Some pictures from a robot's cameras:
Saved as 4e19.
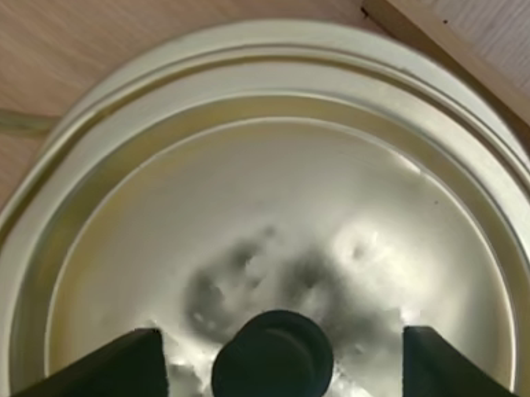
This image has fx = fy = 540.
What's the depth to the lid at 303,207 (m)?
0.147 metres.

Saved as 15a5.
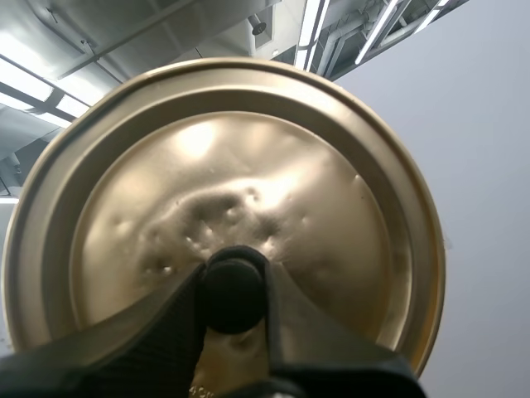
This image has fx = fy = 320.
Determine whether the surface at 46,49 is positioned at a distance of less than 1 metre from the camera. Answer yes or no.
No.

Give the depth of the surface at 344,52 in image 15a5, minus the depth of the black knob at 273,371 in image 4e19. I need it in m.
3.660 metres.

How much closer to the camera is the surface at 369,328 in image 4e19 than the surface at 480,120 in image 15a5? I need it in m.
0.402 metres.

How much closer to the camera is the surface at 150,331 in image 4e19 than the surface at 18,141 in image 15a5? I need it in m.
2.766 metres.

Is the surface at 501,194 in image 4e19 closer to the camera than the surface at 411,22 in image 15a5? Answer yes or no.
Yes.

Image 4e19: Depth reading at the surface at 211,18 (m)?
0.229 metres.

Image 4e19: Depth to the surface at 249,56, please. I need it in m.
0.153 metres.

